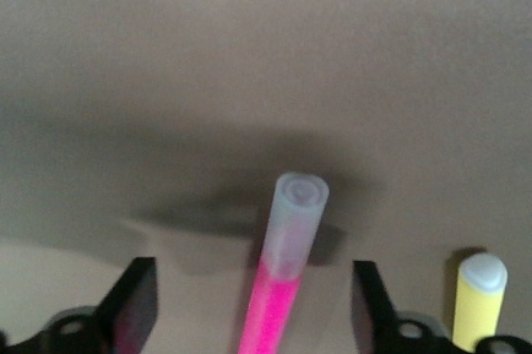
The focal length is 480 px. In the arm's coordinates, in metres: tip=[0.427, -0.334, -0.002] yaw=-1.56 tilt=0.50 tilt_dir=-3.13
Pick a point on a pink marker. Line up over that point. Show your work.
Pink marker: at (273, 323)
Going straight down, the gripper lands at: (253, 299)
Gap right in the image ≈ 0.007 m
Gap up in the image ≈ -0.012 m
Image right, in the arm's axes = (cos(yaw), sin(yaw)) = (cos(-1.56), sin(-1.56)) = (0.011, -1.000)
Image up, in the arm's axes = (-sin(yaw), cos(yaw)) = (1.000, 0.011)
Move = gap right × image right + gap up × image up = 0.007 × (0.011, -1.000) + (-0.012) × (1.000, 0.011) = (-0.012, -0.007) m
Goal = tip + move = (0.427, -0.334) + (-0.012, -0.007) = (0.415, -0.341) m
Distance to move = √((-0.012)² + (-0.007)²) = 0.014 m
Lined up before the move (within 0.02 m)? 0.014 < 0.02, so yes
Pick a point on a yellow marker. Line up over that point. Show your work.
Yellow marker: at (479, 305)
Going straight down, the gripper lands at: (253, 299)
Gap right in the image ≈ 0.080 m
Gap up in the image ≈ -0.004 m
Image right, in the arm's axes = (cos(yaw), sin(yaw)) = (cos(-1.56), sin(-1.56)) = (0.011, -1.000)
Image up, in the arm's axes = (-sin(yaw), cos(yaw)) = (1.000, 0.011)
Move = gap right × image right + gap up × image up = 0.080 × (0.011, -1.000) + (-0.004) × (1.000, 0.011) = (-0.003, -0.080) m
Goal = tip + move = (0.427, -0.334) + (-0.003, -0.080) = (0.424, -0.414) m
Distance to move = √((-0.003)² + (-0.080)²) = 0.080 m
Lined up before the move (within 0.02 m)? 0.080 ≥ 0.02, so no
